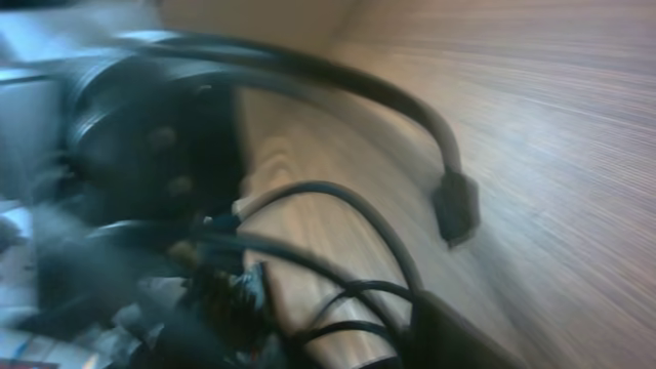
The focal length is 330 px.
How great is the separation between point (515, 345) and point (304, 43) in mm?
791

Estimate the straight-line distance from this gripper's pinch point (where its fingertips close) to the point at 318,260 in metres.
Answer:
0.436

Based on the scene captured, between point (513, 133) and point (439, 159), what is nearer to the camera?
point (513, 133)

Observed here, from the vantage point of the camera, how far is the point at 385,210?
0.450 m

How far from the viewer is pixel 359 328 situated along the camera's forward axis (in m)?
0.404

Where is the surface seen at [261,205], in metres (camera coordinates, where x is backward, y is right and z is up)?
(-0.767, -0.145, -0.051)

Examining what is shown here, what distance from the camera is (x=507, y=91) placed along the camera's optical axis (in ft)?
1.231

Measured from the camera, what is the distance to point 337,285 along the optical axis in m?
0.465

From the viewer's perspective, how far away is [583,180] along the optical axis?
28.0 cm

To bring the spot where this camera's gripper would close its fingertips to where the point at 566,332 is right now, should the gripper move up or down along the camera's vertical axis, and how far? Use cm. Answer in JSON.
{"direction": "down", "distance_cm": 7.8}

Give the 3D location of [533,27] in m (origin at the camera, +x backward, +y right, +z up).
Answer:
(-0.384, 0.244, 0.183)

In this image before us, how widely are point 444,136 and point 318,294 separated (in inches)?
11.16

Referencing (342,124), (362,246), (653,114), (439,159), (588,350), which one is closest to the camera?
(588,350)

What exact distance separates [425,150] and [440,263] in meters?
0.155

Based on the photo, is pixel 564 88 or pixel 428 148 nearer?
pixel 564 88

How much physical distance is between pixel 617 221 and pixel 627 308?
6.3 cm

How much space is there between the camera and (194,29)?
764 millimetres

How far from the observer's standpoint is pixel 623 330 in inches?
8.89

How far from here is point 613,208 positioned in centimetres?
25.7

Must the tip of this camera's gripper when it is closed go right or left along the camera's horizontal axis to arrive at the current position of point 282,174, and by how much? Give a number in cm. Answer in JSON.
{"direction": "left", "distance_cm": 9.5}

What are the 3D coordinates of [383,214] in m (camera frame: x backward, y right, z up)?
(-0.450, 0.080, -0.042)

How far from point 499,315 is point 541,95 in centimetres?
22.5

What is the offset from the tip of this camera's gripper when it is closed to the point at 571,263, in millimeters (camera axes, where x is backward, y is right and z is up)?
(-169, 198, -30)

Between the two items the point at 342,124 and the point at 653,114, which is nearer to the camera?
the point at 653,114

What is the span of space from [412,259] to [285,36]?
0.668 m

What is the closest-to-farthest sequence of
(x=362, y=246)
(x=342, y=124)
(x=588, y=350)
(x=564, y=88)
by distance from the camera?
(x=588, y=350) < (x=564, y=88) < (x=362, y=246) < (x=342, y=124)

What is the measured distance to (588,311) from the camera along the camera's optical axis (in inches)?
9.59
